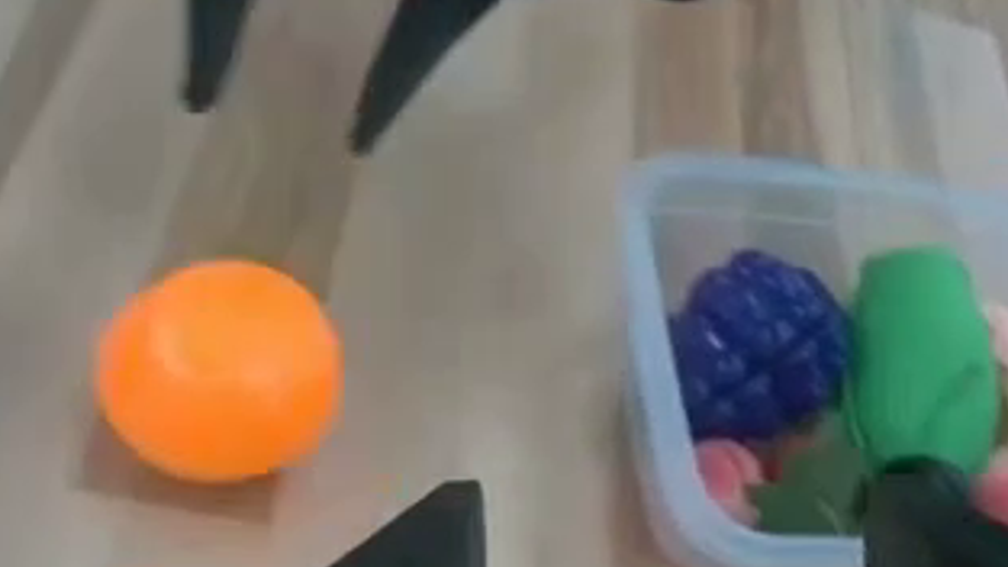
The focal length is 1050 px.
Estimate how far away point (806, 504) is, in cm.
27.2
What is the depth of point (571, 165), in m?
0.353
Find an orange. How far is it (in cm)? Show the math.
Pixel: (223, 343)
Opposite edges: (98, 372), (339, 372)
Size in the image = 339 − 98 = 241 px
True size ≈ 5.2 cm
Depth = focal length × true size / size in the image = 1050 × 5.2 / 241 = 22.7 cm
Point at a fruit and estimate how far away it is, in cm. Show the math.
Pixel: (758, 330)
Opposite edges: (760, 252), (760, 439)
Size in the image = 439 − 252 = 187 px
True size ≈ 5.2 cm
Depth = focal length × true size / size in the image = 1050 × 5.2 / 187 = 29.2 cm
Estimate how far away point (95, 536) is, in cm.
24.0
